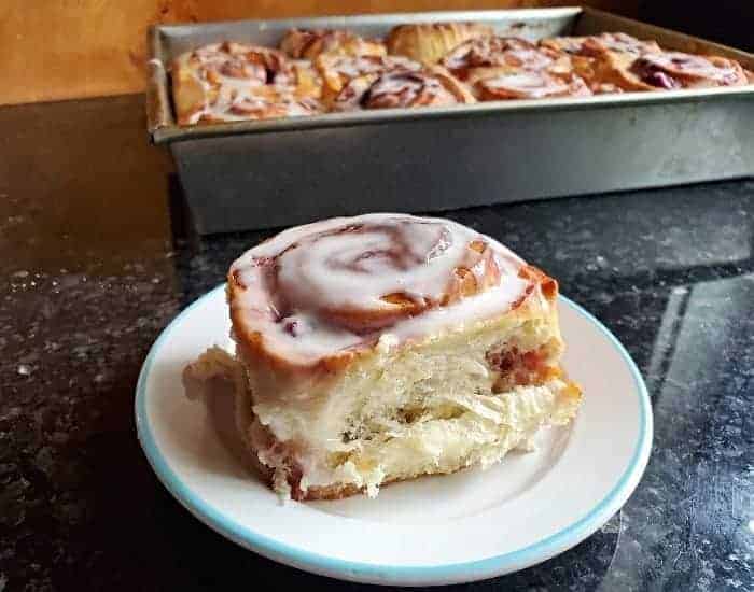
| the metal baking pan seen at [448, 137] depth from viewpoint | 0.52 m |
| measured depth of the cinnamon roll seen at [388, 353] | 0.35 m |
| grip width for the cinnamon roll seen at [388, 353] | 0.08 m |
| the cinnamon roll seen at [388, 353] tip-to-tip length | 0.11 m |
